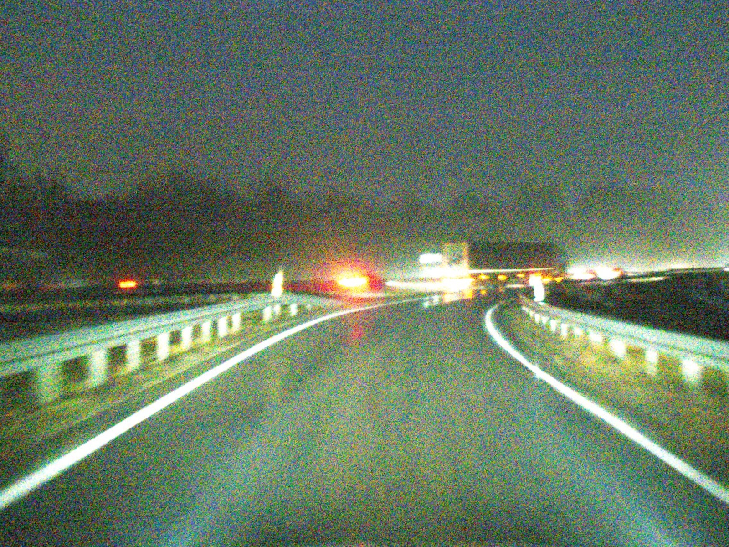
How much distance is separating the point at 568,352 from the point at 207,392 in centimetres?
719

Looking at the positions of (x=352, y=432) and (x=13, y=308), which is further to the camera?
(x=13, y=308)

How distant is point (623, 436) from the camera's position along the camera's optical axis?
7073mm

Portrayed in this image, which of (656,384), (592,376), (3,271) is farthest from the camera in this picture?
(3,271)

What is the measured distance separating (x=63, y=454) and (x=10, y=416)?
5.83ft

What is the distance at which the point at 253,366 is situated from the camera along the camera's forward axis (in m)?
11.4

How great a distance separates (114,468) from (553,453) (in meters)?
3.58

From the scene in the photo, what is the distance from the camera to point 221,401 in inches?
332

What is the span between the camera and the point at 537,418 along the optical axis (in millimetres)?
7688

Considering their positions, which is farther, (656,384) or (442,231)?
(442,231)

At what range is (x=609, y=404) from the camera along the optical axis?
27.8 ft

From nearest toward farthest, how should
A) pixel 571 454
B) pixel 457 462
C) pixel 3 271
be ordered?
pixel 457 462 < pixel 571 454 < pixel 3 271

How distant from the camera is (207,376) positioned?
10350 millimetres

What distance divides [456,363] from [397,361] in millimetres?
974

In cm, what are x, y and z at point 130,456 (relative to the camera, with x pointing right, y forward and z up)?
(-187, 600, -140)

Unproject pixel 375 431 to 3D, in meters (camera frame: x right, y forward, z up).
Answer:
(0.11, 7.03, -1.44)

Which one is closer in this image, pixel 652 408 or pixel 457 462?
pixel 457 462

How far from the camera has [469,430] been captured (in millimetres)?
7060

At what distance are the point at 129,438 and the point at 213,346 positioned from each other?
290 inches

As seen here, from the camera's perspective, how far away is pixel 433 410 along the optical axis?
811cm

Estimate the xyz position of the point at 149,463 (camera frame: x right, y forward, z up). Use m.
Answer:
(-1.69, 5.88, -1.43)

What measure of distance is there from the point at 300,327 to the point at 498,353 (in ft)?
21.1

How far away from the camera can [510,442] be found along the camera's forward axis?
6625 millimetres
